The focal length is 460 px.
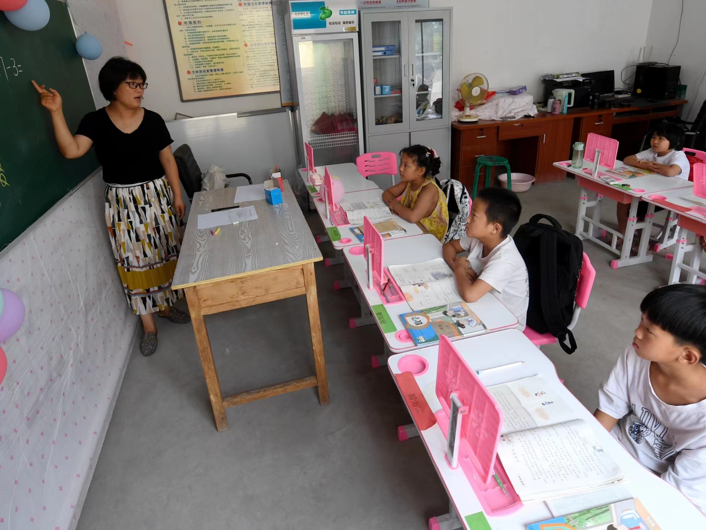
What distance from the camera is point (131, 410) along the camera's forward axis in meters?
2.29

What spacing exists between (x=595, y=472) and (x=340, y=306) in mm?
2155

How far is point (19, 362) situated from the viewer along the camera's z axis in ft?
5.17

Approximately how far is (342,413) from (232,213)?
1221mm

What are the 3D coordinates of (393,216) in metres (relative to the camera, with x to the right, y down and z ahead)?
(0.23, -0.27, 2.56)

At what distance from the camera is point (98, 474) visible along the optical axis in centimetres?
194

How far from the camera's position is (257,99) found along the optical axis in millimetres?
4602

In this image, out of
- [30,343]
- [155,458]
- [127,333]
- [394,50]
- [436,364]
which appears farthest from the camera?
[394,50]

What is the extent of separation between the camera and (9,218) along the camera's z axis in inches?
67.7

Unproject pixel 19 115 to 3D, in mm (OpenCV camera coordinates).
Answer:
(-1360, -612, 1900)

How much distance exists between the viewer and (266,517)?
1720 millimetres

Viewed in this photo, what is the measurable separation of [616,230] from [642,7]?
320 cm

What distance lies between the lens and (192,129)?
14.6 ft

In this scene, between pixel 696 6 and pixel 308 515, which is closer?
pixel 308 515

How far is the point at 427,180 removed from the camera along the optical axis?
267 cm

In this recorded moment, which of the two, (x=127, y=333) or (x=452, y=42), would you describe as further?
(x=452, y=42)

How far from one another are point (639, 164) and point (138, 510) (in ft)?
12.0

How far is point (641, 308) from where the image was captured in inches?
46.7

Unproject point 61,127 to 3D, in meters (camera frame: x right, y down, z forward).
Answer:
(-1.35, -0.64, 2.15)

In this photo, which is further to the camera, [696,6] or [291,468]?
[696,6]

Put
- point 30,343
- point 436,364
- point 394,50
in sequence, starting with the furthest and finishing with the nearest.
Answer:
1. point 394,50
2. point 30,343
3. point 436,364

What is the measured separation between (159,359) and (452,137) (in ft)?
12.2

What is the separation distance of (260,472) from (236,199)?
157cm
